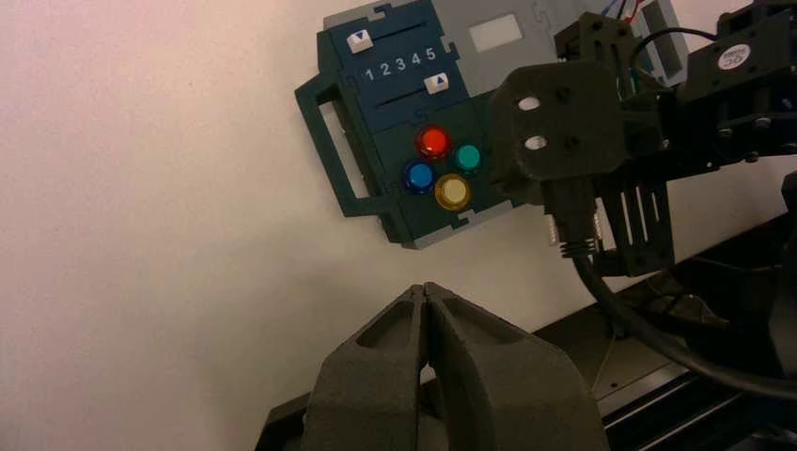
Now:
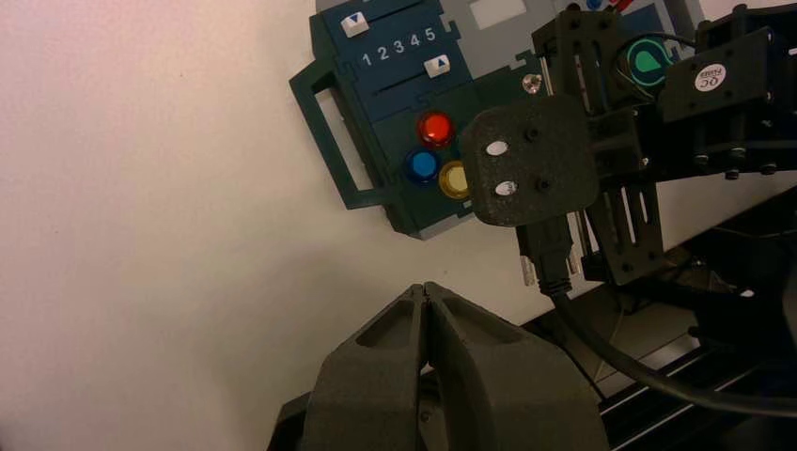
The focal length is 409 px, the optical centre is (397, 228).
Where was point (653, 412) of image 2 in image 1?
[643, 433]
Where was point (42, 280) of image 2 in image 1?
[38, 277]
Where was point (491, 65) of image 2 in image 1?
[487, 85]
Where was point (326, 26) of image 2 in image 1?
[332, 42]
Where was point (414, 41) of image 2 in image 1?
[415, 60]
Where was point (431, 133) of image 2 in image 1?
[429, 147]
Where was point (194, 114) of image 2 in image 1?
[200, 121]
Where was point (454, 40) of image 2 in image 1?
[453, 60]
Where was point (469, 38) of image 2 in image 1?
[467, 59]
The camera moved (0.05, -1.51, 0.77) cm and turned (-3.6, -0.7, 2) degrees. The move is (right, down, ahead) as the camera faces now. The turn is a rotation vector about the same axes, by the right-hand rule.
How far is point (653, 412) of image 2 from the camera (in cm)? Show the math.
In image 1: (643, 433)
Lens distortion: small
With the camera's turn undone = (643, 433) rotated by (3.6, 0.7, -2) degrees = (649, 395)
Disparity in y = 395 − 412 = -17 px
Pixels from centre = 395 − 228 = 167 px
Depth = (focal length × move down − pixels from centre × move ahead) ÷ disparity = (409 × (-1.51) − 167 × 0.77) ÷ (-17) = (-617.59 − 128.59) ÷ (-17) = -746.18 ÷ (-17) = 43.9 cm
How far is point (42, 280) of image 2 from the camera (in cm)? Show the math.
In image 1: (38, 277)
Lens distortion: small
With the camera's turn undone = (38, 277) rotated by (3.6, 0.7, -2) degrees = (50, 263)
Disparity in y = 263 − 280 = -17 px
Pixels from centre = 263 − 228 = 35 px
Depth = (focal length × move down − pixels from centre × move ahead) ÷ disparity = (409 × (-1.51) − 35 × 0.77) ÷ (-17) = (-617.59 − 26.95) ÷ (-17) = -644.54 ÷ (-17) = 37.9 cm
